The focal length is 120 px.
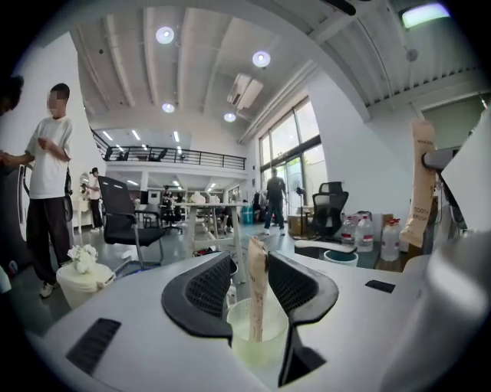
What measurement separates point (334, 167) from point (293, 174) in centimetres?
154.6

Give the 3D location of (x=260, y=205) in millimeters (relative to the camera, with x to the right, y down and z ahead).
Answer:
(493, 414, 4651)

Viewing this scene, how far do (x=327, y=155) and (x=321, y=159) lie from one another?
426 mm

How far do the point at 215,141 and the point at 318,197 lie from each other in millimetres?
5721

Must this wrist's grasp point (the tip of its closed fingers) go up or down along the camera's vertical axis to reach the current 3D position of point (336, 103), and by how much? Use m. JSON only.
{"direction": "up", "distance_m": 2.298}

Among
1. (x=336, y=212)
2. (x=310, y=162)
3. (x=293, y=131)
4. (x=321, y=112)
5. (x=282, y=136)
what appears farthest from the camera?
(x=282, y=136)

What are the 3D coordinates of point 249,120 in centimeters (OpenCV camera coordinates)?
(6.9, -357.7, 497.8)

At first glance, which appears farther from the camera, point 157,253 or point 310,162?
point 310,162

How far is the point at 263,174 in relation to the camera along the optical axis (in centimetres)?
531.9

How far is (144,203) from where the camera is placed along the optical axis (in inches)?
112.05

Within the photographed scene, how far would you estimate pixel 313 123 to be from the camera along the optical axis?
296.2 centimetres

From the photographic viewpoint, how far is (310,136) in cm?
311.2

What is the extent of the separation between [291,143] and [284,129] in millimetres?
801

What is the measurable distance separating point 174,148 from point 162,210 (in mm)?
3467

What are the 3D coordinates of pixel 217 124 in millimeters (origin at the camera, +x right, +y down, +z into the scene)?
(-1664, -3817, 5629)

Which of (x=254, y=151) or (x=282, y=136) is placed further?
(x=254, y=151)

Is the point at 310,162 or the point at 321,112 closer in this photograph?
the point at 321,112

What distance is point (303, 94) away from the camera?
2.90 meters

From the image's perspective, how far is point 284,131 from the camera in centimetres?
412.8

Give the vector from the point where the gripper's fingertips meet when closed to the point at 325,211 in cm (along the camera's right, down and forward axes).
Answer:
(110.2, 18.4, 139.1)

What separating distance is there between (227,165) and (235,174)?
2.088 feet

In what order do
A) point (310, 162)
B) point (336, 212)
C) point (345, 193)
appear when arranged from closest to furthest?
point (345, 193) < point (336, 212) < point (310, 162)

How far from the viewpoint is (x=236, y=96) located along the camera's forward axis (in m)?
3.32

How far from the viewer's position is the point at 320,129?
2509mm

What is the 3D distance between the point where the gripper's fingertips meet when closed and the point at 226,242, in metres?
0.81

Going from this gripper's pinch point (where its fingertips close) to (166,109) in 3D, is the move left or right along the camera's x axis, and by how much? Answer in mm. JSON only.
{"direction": "left", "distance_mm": 3325}

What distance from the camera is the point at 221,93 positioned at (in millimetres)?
4127
